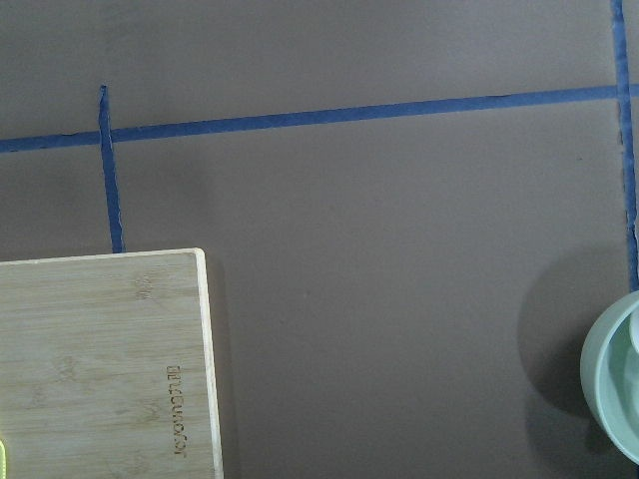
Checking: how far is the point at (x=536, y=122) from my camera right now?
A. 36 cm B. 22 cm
A
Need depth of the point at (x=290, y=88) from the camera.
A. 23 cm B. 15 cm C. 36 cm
C
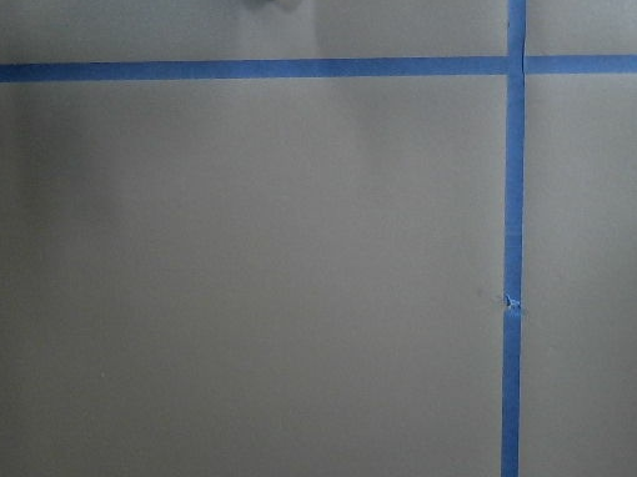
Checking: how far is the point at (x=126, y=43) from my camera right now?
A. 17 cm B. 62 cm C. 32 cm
C
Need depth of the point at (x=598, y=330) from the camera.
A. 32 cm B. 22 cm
A
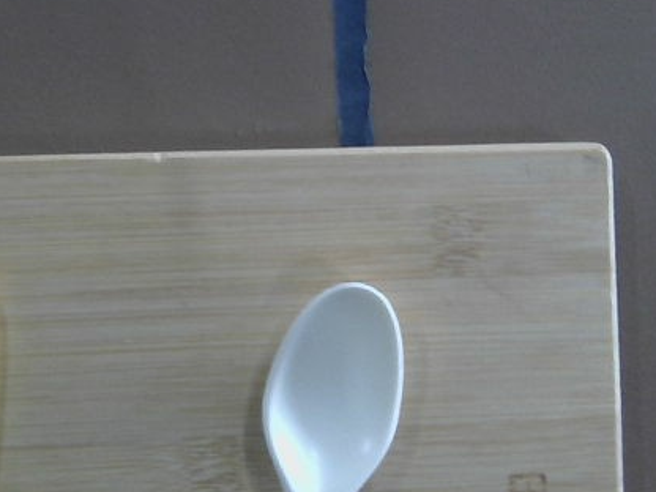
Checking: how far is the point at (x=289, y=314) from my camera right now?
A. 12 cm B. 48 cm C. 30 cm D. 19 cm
D
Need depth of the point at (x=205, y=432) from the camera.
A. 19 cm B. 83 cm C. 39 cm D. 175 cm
A
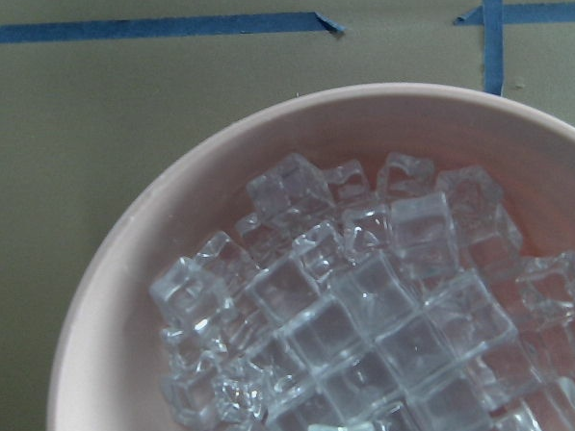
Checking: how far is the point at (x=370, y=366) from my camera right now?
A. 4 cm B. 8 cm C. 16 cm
C
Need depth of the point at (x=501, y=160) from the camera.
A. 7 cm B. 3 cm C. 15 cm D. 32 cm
C
